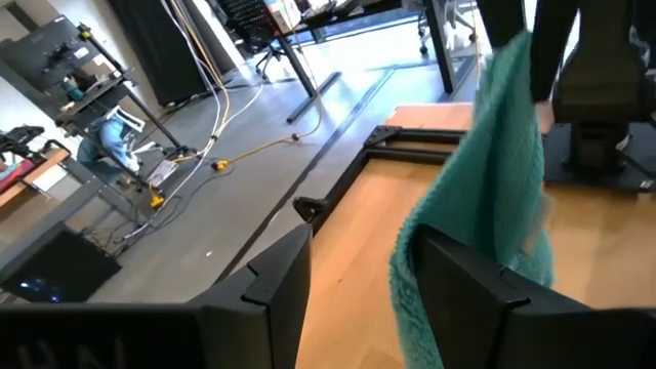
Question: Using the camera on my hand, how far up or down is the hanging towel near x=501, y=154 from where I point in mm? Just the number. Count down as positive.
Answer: -30

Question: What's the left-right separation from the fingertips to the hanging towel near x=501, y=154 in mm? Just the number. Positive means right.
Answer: 42

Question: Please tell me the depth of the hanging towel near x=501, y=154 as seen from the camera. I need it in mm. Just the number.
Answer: 100

